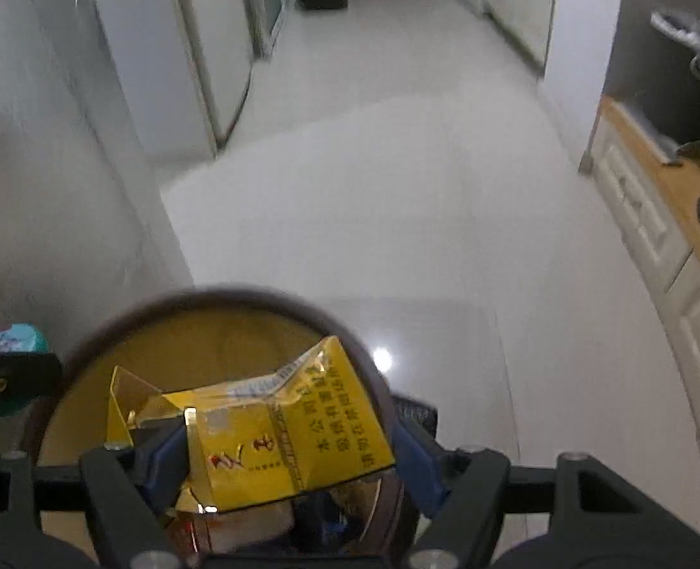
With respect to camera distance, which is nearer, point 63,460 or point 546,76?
point 63,460

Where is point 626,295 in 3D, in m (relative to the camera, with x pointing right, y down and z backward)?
(0.633, 0.016, -0.952)

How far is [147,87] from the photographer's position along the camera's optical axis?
1.13m

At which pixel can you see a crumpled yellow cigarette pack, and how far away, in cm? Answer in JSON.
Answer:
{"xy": [282, 445], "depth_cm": 13.4}

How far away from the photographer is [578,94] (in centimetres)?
118.7

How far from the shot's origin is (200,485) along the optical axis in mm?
119

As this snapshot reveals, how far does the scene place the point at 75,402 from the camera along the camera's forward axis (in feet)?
0.98

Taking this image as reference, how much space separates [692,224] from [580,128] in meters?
0.57

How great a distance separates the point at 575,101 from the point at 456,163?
43.2 cm

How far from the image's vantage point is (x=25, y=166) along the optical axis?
35.9 centimetres

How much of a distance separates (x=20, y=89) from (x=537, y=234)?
1.06m

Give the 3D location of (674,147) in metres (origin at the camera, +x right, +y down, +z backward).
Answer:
(0.755, -0.322, -0.876)

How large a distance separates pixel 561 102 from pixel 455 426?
1093 millimetres

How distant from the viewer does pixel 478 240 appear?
3.513 ft

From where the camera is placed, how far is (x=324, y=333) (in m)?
0.31

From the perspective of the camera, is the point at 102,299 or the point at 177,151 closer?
the point at 102,299

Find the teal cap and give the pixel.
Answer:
(11, 341)

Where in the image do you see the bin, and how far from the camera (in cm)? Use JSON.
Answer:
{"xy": [225, 296], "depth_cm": 33.0}

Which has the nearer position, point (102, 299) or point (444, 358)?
point (102, 299)

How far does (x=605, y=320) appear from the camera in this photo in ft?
2.98
